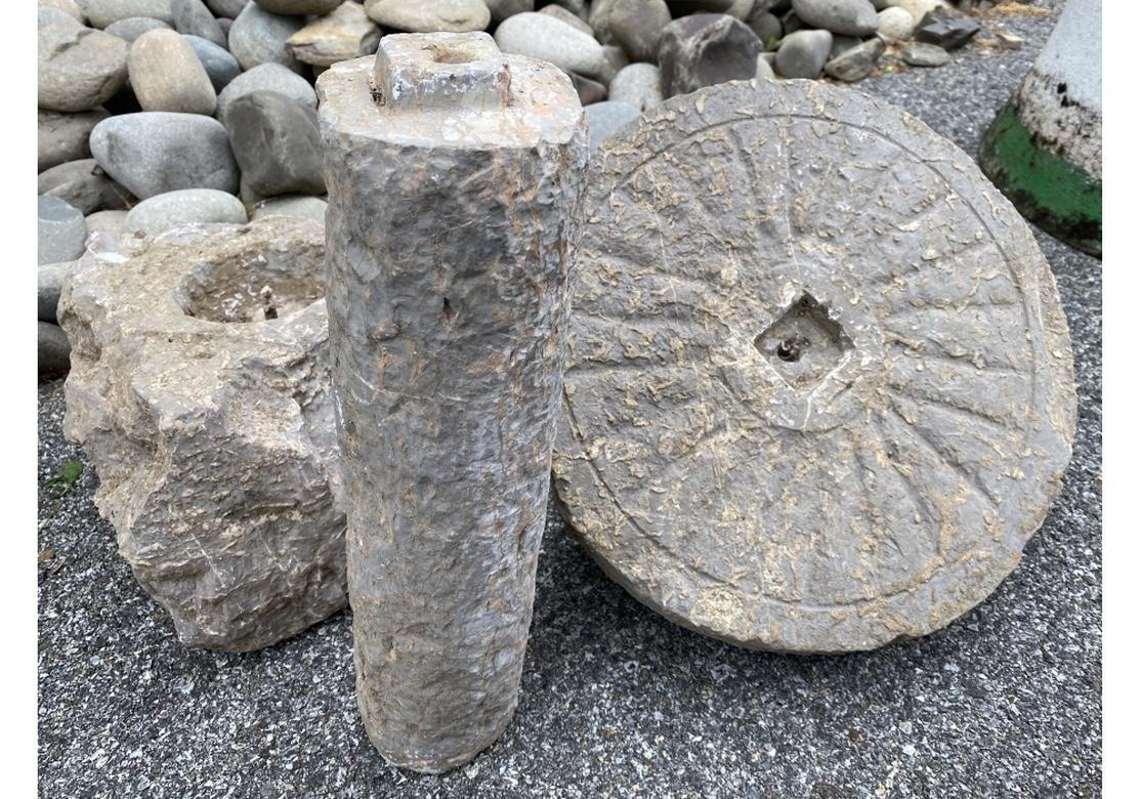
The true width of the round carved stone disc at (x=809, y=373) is 46.9 cm.
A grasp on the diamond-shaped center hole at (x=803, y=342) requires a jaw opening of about 6.4 cm.
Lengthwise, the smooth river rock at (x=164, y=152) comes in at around 17.6 cm.
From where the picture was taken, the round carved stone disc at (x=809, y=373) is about 94.8 cm away.
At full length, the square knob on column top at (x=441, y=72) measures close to 7.7 cm.
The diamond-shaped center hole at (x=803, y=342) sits 95.9 cm from the camera.
